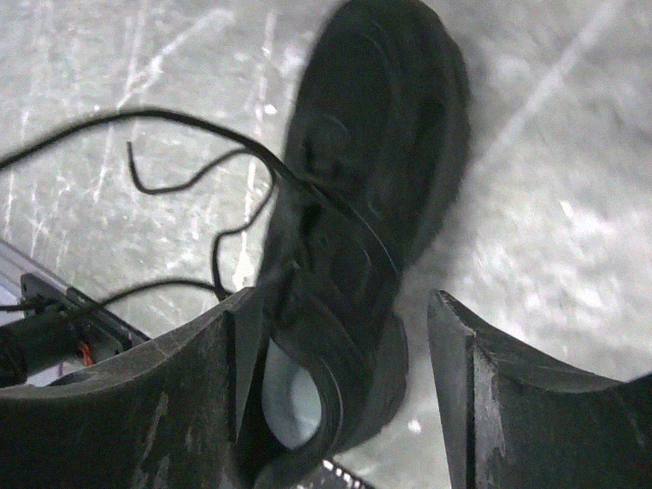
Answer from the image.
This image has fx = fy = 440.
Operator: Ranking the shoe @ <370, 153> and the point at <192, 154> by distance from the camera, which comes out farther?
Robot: the point at <192, 154>
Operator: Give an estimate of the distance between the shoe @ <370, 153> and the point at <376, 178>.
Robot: 0.5 inches
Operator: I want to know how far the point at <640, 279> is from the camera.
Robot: 8.2 inches
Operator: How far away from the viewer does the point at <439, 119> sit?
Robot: 8.3 inches
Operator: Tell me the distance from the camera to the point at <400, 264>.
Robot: 9.1 inches
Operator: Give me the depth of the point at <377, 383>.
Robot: 9.7 inches
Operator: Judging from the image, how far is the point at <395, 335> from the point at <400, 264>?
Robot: 2.7 inches
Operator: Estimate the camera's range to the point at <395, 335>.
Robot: 11.0 inches
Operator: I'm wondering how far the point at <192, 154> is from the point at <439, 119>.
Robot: 8.9 inches
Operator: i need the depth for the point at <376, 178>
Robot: 8.2 inches
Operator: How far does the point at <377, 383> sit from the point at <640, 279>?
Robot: 5.8 inches
